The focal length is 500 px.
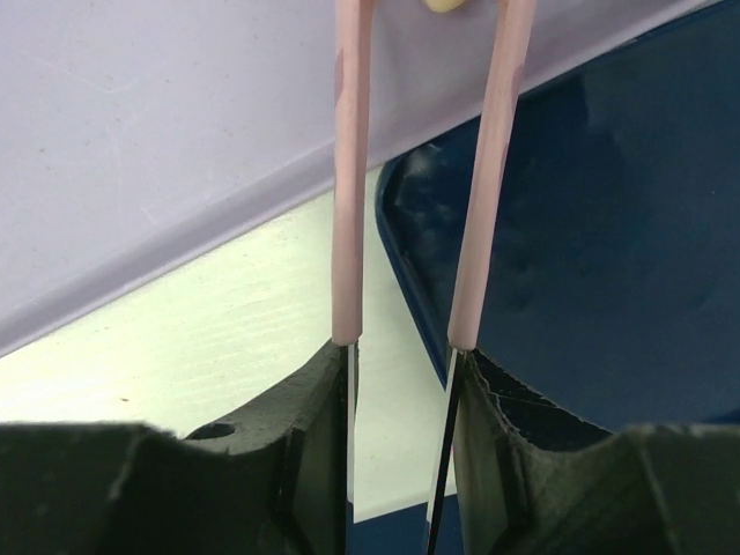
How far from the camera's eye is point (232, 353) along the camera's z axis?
18.1 centimetres

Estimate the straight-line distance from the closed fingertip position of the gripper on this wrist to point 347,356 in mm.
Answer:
33

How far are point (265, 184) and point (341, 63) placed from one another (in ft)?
0.162

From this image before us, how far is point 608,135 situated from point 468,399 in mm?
95

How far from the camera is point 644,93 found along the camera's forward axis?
13.6 centimetres

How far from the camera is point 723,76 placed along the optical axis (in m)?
0.134

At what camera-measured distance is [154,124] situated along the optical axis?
137 millimetres

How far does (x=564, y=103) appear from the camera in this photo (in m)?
0.137

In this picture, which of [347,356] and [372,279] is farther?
[372,279]

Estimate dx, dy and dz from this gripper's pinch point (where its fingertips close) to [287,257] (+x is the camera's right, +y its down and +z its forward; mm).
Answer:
(-36, -24, 13)

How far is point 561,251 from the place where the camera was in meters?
0.162

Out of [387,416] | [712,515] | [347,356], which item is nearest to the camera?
[712,515]

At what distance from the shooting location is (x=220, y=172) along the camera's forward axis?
0.145 meters

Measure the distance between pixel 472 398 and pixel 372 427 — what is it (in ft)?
0.390

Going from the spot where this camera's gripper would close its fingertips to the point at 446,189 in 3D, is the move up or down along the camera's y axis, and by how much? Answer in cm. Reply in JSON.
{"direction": "up", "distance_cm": 4.4}

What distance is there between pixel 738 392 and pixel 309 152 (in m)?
0.200

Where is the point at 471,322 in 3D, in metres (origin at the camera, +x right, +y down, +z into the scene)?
(0.024, 0.011, 0.117)

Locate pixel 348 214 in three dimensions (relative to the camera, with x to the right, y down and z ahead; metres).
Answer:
(-0.005, -0.014, 0.111)

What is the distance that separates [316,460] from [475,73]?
10.5 cm

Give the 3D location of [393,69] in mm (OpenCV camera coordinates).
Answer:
(6, -55, 131)

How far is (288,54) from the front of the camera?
0.129 meters

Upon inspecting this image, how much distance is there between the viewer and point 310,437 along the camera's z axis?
0.075 metres

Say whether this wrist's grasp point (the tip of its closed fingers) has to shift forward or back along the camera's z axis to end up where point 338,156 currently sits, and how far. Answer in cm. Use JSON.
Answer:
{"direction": "back", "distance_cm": 3.8}

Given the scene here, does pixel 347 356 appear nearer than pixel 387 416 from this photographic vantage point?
Yes

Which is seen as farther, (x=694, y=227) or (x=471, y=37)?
(x=694, y=227)

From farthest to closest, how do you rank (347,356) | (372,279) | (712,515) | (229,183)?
(372,279) → (229,183) → (347,356) → (712,515)

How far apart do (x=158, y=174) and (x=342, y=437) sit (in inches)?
3.56
